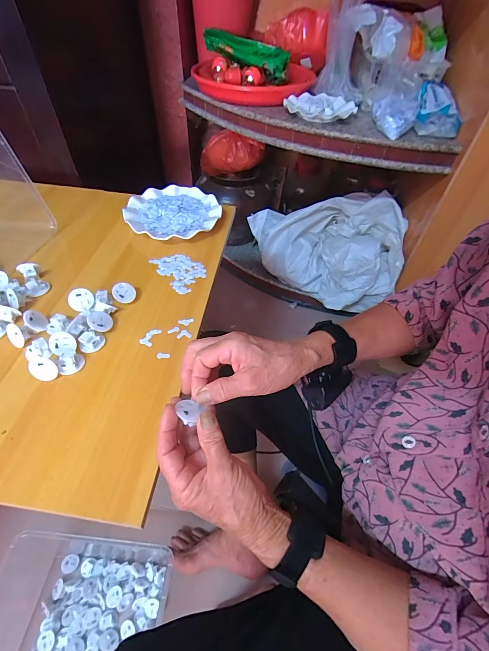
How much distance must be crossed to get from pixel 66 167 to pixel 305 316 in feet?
2.795

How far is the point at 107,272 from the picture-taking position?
1.775 ft

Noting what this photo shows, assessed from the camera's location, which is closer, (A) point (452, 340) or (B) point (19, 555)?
(A) point (452, 340)

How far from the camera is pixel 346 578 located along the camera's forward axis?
0.908 feet

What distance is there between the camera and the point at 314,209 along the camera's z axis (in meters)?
1.024

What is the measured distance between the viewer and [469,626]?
24.6 centimetres

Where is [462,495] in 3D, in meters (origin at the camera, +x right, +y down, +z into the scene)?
(0.190, 0.148, 0.273)

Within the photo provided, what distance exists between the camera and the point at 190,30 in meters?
0.930

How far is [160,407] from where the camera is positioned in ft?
1.233

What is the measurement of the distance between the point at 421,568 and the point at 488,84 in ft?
3.186

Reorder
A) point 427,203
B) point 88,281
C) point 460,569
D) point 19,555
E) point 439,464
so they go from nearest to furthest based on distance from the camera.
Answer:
1. point 460,569
2. point 439,464
3. point 88,281
4. point 19,555
5. point 427,203

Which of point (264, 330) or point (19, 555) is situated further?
point (264, 330)

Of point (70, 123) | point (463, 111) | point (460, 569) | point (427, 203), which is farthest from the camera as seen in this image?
point (70, 123)

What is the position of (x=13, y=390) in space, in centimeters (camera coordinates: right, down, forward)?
(-28.3, 8.0, 38.5)

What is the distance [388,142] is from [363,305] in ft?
1.635

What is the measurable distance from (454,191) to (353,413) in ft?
2.173

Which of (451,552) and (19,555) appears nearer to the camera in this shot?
(451,552)

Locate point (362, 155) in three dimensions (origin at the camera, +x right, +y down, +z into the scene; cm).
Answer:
(28.9, -41.4, 76.6)

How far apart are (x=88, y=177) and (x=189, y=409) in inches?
42.86

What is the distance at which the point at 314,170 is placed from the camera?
4.060 feet

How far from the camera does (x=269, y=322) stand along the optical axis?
3.862ft

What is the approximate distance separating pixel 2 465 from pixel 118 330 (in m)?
0.197

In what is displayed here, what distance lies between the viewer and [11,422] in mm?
356
